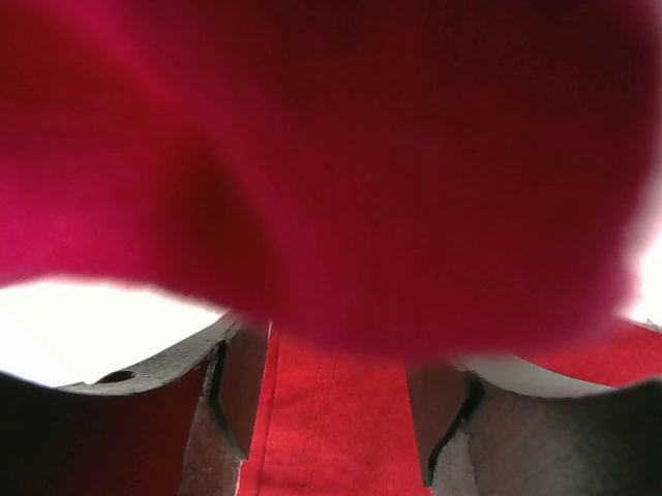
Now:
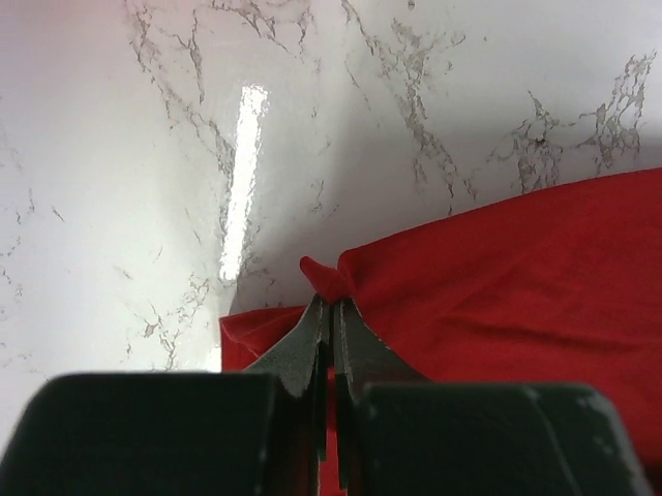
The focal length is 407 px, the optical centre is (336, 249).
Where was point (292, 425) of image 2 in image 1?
on the gripper
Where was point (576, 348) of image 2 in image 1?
out of view
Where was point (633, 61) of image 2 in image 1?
out of view
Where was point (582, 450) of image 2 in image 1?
on the gripper
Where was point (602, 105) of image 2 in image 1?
out of view
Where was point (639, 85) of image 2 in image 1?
out of view
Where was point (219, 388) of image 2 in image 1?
on the gripper
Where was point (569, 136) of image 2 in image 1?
out of view
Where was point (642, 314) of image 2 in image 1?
out of view
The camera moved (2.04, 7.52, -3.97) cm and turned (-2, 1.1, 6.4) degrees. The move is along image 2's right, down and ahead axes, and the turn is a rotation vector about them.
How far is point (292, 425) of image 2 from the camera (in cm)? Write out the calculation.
In image 1: it moves with the camera, so can't triangulate
Depth ≈ 4.8 cm
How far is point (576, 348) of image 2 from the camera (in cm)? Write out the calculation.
In image 1: out of view, so can't triangulate
Depth ≈ 24.5 cm
